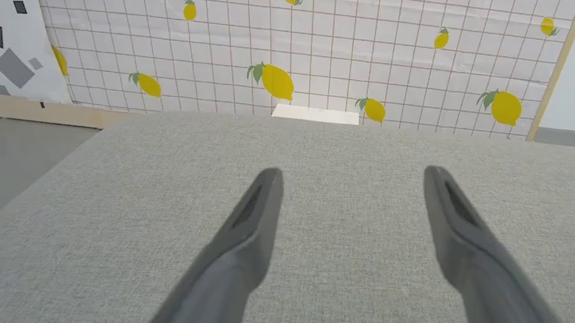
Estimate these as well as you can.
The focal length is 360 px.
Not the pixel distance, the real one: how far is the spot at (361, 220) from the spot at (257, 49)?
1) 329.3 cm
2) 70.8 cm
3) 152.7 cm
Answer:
2
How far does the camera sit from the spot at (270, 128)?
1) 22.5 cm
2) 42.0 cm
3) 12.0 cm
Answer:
2
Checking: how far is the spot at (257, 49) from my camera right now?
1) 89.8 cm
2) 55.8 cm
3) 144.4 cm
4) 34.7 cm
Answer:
1
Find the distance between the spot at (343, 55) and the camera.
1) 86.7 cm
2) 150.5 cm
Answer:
1
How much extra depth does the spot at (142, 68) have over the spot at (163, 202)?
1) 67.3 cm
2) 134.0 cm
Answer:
1
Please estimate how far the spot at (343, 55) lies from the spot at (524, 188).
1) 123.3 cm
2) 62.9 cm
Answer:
2
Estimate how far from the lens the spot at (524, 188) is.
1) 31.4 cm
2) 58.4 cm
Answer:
1
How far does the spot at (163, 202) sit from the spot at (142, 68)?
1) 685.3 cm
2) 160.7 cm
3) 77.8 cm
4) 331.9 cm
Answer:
3
